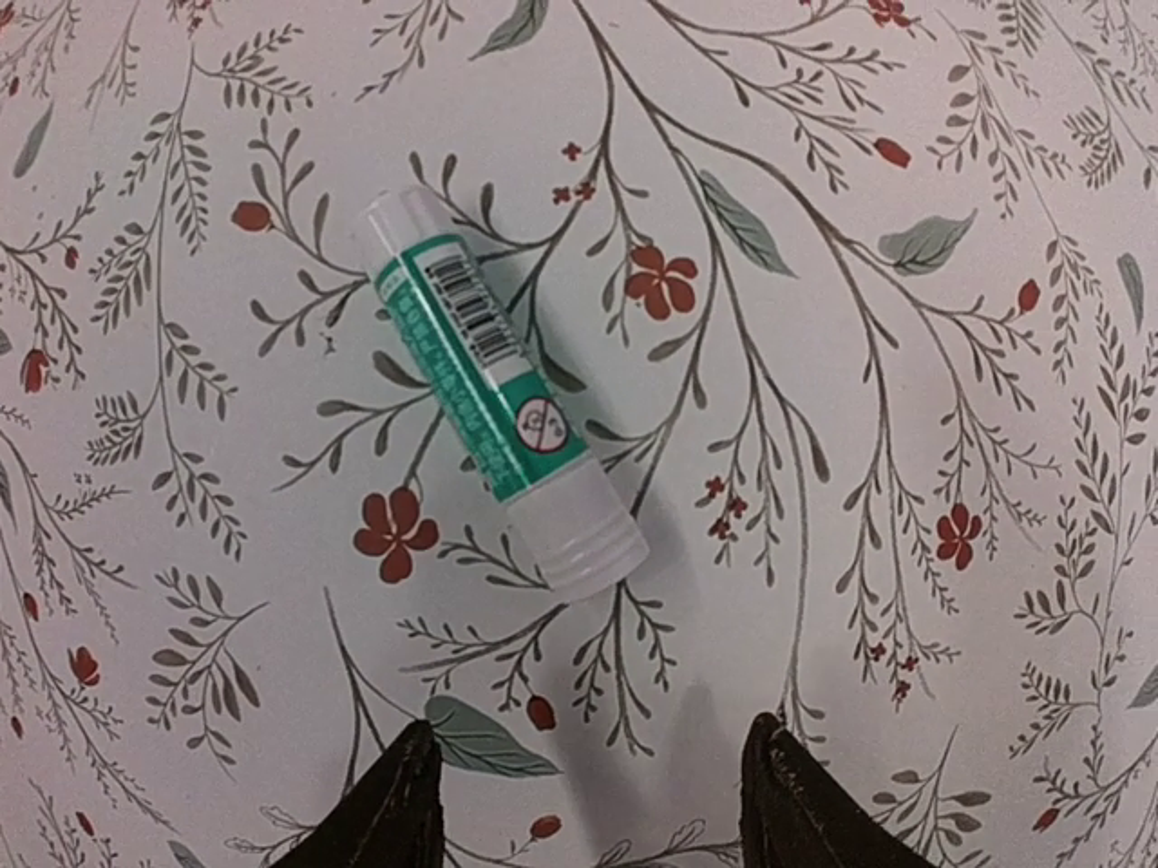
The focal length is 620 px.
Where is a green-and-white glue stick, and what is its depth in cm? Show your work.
Position in the image: (585, 541)
Edge pixels: (449, 419), (534, 368)
Span in the image = √((534 - 449)² + (419 - 368)²) = 99 px
True span ≈ 1.7 cm
Depth = focal length × true span / span in the image = 620 × 1.7 / 99 = 10.6 cm
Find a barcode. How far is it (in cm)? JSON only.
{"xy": [476, 315], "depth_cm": 10.5}
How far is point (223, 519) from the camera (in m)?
0.122
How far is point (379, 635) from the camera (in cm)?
12.2
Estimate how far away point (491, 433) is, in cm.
10.4
